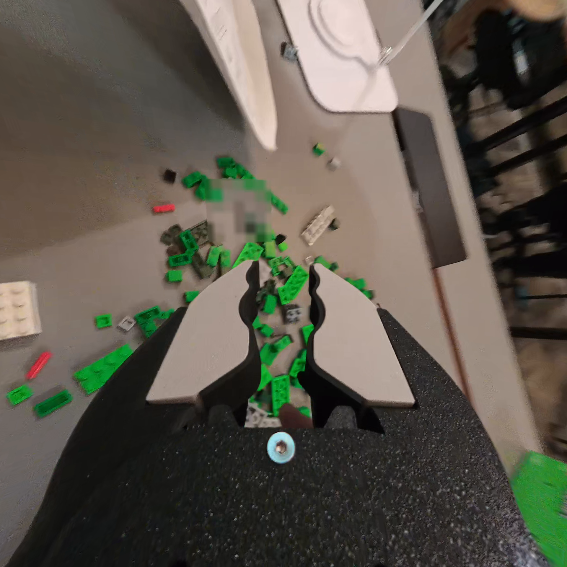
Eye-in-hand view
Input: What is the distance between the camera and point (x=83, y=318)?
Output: ~16.0cm
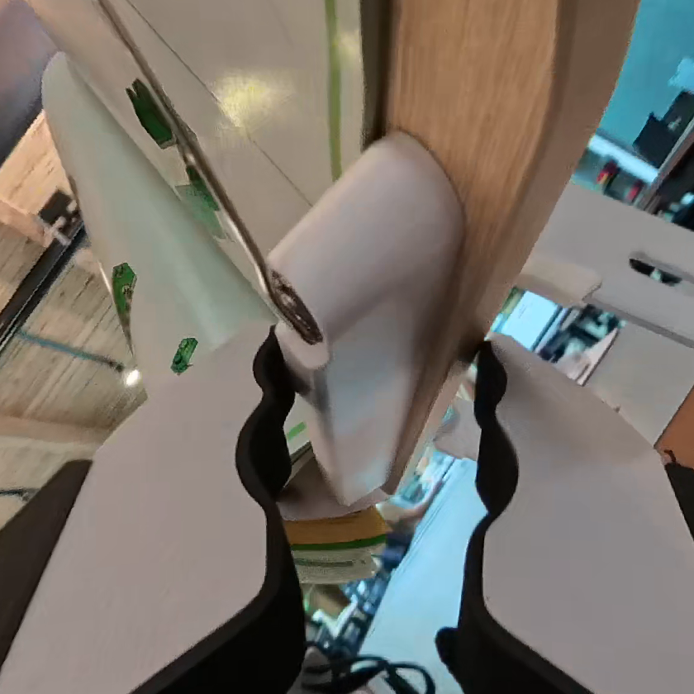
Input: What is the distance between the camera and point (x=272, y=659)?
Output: ~7.0cm
